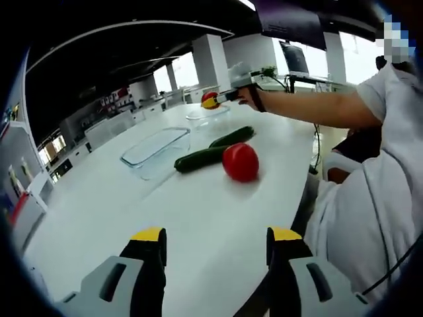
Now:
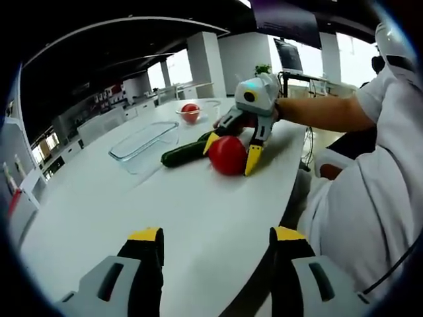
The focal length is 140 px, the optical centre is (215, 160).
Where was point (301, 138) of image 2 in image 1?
[310, 141]
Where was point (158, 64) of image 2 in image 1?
[164, 67]
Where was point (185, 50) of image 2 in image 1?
[190, 53]
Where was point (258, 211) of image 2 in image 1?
[270, 216]
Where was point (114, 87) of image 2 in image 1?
[121, 90]
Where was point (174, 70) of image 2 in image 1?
[180, 74]
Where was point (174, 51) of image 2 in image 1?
[179, 55]
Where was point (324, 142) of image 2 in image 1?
[331, 143]
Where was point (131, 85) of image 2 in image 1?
[137, 88]
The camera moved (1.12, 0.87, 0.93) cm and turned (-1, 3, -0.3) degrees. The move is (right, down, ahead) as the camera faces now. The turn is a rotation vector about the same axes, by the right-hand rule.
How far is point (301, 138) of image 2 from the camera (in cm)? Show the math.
Match in image 1: (310, 141)
Lens distortion: too large to triangulate
Depth ≈ 31.2 cm
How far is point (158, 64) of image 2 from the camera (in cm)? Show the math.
Match in image 1: (164, 67)
Lens distortion: too large to triangulate
Depth ≈ 502.0 cm
